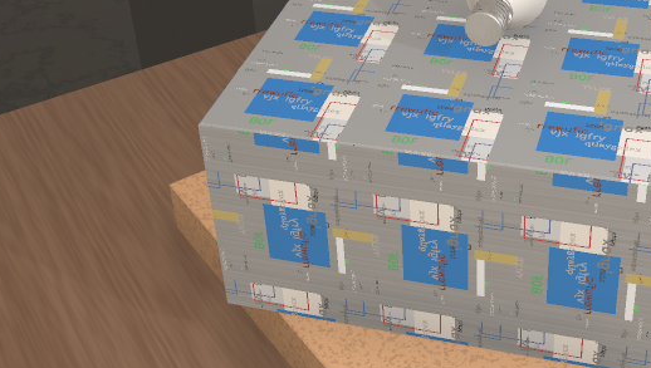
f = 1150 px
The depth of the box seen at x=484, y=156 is 437 mm.
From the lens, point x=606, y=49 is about 492 mm away.
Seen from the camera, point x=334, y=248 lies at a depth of 486 mm.
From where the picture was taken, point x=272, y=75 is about 494 mm away.
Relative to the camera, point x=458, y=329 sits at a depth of 492 mm.
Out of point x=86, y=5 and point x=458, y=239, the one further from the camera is point x=86, y=5.
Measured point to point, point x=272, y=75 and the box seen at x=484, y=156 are 107 mm apart.
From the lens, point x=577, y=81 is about 474 mm away.
